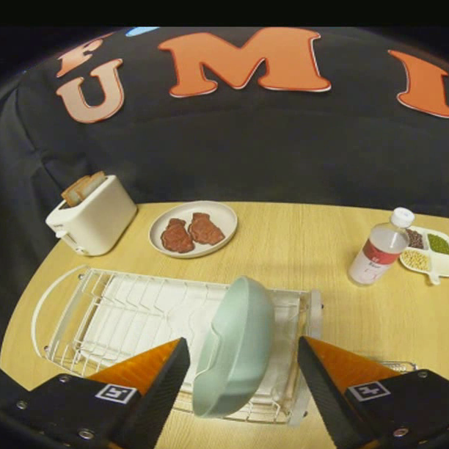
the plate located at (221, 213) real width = 7.9 inches
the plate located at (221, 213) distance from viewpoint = 21.1 inches
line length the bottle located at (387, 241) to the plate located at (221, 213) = 14.2 inches
